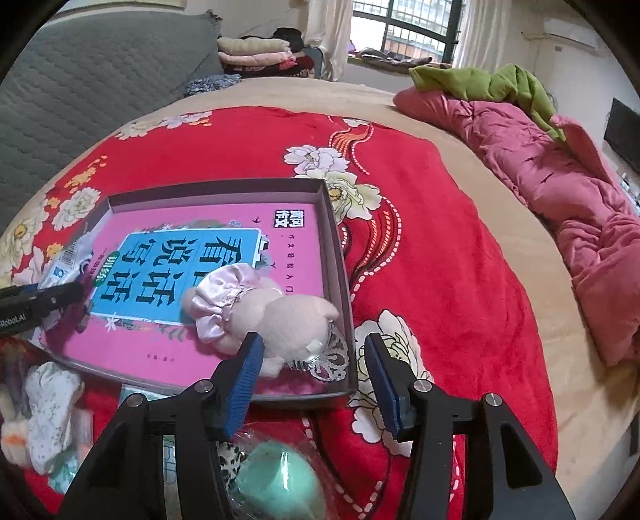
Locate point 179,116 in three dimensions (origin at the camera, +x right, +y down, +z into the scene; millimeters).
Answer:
(-366, -426, 489)

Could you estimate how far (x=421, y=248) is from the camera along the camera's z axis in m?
0.245

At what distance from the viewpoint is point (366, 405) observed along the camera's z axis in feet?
0.449

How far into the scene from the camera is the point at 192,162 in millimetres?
335

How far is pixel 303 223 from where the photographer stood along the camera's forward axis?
0.823 feet

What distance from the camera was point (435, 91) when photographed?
64.2cm

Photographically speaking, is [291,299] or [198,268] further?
[198,268]

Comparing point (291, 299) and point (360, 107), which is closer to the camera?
point (291, 299)

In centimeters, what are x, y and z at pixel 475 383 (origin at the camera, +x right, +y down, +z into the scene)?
(12.7, 8.7, 15.4)

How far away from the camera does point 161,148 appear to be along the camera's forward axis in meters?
0.366

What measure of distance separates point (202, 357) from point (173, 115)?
773 mm

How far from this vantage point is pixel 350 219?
26.1 cm

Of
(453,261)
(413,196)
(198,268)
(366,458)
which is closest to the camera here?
(366,458)

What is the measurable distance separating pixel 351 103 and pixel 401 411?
962mm

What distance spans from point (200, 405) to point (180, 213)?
0.255 m

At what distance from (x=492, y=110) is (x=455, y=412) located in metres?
0.937

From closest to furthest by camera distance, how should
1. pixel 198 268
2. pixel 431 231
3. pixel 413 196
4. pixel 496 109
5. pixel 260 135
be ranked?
pixel 198 268
pixel 431 231
pixel 413 196
pixel 260 135
pixel 496 109

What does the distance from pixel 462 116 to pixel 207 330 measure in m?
0.936

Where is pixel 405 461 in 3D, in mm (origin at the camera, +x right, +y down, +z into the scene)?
(51, 106, 104)

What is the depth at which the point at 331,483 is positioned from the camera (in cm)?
10.8

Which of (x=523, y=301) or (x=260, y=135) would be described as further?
(x=260, y=135)

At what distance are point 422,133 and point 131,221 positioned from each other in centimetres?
74.5

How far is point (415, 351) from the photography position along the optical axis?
0.159m
